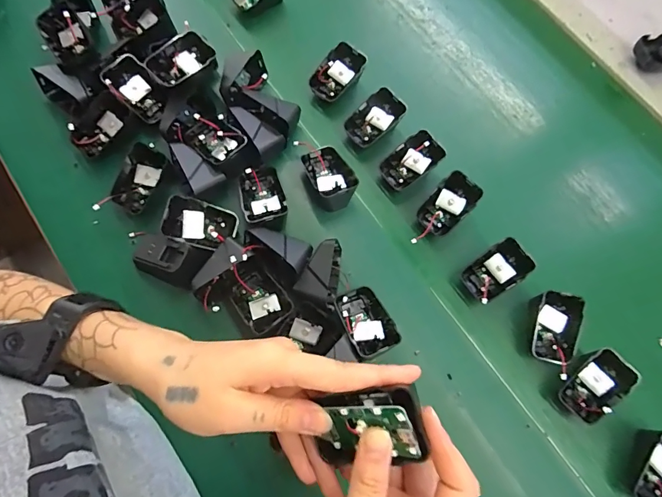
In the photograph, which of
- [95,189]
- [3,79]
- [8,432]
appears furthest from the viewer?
[3,79]

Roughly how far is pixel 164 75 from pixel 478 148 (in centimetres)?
37.8

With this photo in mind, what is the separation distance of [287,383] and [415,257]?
9.90 inches

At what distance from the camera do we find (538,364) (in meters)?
0.425

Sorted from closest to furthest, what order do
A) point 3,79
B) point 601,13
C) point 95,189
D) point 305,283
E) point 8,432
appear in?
point 8,432
point 305,283
point 95,189
point 3,79
point 601,13

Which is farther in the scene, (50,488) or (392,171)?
(392,171)

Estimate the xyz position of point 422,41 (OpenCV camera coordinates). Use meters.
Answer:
(0.123, -0.279, 0.539)

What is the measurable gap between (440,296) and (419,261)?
0.144ft

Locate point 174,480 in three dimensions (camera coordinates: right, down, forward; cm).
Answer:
(-13.0, 19.2, 33.2)

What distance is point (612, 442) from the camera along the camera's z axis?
1.321 ft

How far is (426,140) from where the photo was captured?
1.447ft

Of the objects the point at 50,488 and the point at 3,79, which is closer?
the point at 50,488

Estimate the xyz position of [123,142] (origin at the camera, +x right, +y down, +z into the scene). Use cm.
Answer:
(-22.4, -11.5, 43.3)

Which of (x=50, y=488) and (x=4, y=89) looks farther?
(x=4, y=89)

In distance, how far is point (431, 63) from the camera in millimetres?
531

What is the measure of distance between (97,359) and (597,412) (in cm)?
43.1

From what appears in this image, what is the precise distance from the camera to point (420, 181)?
48.0cm

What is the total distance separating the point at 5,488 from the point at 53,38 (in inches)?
18.60

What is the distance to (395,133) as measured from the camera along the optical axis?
0.503 m

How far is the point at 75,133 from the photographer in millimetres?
436

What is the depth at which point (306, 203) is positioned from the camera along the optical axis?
0.449 metres

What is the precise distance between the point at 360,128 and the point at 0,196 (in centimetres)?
85.6

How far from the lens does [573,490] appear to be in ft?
1.246
